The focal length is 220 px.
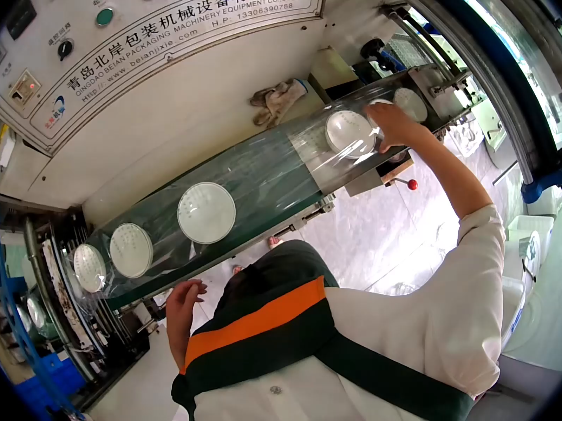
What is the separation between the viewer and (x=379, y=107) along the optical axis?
401 millimetres

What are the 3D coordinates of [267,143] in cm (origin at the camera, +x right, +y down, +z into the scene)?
(-2.9, -14.2, 44.3)

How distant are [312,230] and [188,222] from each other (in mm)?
1034

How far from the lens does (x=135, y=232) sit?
374mm

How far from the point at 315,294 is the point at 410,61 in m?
2.073

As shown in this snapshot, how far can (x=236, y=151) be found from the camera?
43.4cm

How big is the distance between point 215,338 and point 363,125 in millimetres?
496

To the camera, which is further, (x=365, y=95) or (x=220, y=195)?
(x=365, y=95)

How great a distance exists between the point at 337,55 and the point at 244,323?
2.452 ft

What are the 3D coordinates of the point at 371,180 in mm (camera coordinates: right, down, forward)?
(245, -79, 545)

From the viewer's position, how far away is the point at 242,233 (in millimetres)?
421

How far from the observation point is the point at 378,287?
1.293 meters

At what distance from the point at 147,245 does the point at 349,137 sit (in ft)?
1.617

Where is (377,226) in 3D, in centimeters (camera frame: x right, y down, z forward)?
(65.2, 11.1, 136.6)

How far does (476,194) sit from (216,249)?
0.486 metres

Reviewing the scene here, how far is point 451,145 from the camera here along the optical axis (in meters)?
1.031

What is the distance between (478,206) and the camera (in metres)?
0.247

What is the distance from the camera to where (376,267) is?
4.364 ft

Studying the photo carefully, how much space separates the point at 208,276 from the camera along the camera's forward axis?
125.4 centimetres
